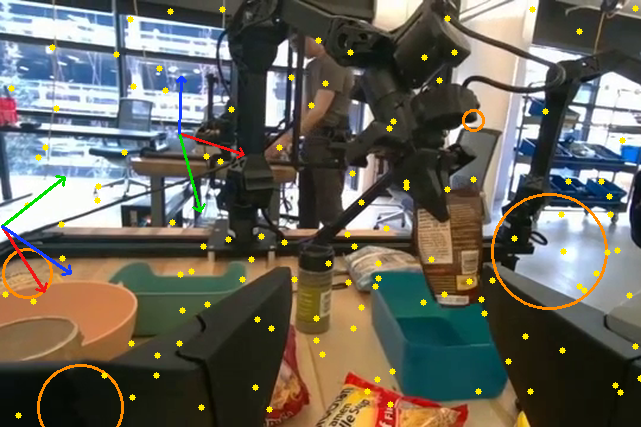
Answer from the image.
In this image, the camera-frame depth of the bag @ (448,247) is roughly 41.5 cm.
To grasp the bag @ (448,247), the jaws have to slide right.
